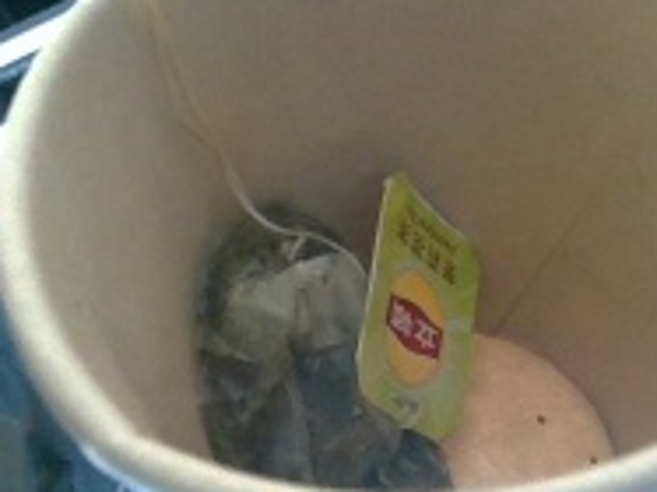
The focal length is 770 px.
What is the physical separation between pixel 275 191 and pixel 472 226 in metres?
0.04

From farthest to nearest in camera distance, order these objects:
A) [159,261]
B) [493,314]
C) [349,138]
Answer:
[493,314]
[349,138]
[159,261]

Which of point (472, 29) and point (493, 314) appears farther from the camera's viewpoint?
point (493, 314)

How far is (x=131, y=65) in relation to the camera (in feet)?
0.28

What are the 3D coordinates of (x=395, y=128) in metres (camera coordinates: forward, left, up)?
(0.121, -0.011, 0.019)

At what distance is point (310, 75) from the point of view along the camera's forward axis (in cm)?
10.7

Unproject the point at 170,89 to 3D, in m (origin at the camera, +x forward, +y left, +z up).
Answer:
(0.091, 0.019, 0.019)

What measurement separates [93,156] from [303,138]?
41 millimetres

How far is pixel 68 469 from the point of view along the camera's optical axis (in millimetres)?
72

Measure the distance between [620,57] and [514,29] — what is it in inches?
0.60

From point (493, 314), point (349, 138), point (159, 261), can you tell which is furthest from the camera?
point (493, 314)

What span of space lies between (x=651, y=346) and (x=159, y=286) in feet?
0.23

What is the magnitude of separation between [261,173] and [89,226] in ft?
0.12

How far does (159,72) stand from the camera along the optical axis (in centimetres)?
8.9

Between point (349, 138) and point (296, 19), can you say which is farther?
point (349, 138)

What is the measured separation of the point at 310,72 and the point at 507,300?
6.5cm

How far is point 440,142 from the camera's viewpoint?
124 mm

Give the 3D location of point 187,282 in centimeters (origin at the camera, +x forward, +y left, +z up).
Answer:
(10.3, 1.9, -0.5)

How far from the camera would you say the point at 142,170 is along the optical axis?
8.9cm

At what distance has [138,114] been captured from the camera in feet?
0.29

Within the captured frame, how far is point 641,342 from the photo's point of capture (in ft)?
0.38

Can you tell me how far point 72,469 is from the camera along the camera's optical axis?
0.07m
